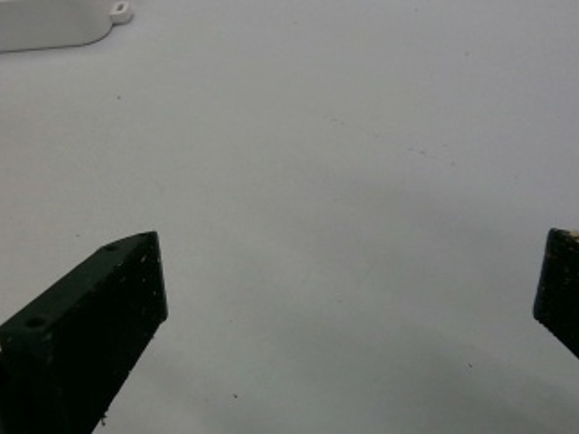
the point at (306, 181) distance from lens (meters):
0.171
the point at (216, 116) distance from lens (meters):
0.204
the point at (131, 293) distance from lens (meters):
0.080
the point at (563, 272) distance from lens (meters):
0.080
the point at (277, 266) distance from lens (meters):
0.146
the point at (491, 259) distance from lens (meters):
0.140
